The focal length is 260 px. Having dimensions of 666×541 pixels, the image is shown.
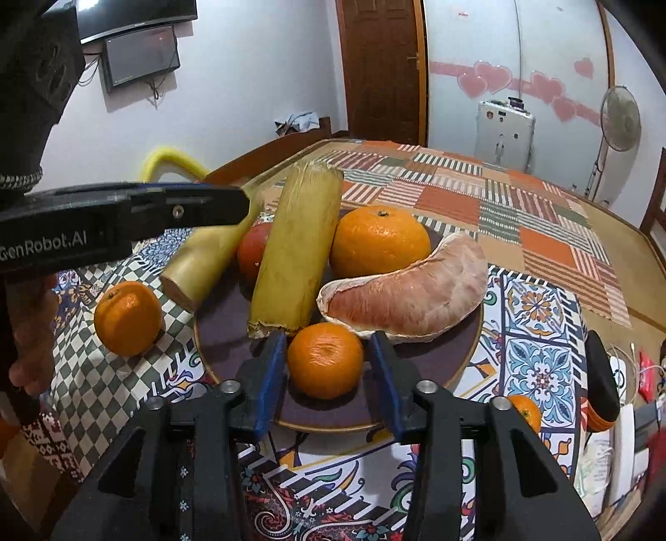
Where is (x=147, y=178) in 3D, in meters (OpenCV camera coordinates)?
(-0.873, -0.483, 0.981)

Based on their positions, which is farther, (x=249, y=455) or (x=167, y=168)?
(x=167, y=168)

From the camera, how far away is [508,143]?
1.09 meters

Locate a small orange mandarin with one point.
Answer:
(325,360)

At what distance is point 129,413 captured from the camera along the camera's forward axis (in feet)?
0.41

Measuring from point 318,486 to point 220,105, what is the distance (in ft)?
5.68

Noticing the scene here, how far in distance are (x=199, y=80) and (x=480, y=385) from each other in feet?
5.54

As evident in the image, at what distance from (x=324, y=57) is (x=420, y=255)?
2768 millimetres

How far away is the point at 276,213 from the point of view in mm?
147

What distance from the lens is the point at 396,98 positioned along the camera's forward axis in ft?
6.66

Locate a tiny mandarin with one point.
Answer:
[525,410]

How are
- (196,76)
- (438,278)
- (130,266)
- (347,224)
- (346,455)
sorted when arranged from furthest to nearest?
(196,76) > (130,266) > (347,224) > (438,278) > (346,455)

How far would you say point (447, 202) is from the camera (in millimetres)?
661

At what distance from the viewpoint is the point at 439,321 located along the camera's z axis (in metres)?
0.13

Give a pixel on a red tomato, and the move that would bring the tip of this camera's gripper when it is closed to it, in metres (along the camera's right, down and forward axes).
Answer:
[252,254], offset (-0.051, -0.052, 0.043)

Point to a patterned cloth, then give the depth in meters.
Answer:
(537, 366), 0.124 meters

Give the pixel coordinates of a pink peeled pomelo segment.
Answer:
(408, 291)

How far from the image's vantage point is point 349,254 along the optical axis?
14.8 cm

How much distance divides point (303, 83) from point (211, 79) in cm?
99.9

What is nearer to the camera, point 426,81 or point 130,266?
point 130,266

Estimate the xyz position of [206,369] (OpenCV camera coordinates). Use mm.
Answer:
(-66, 52, 126)

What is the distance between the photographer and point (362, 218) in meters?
0.15
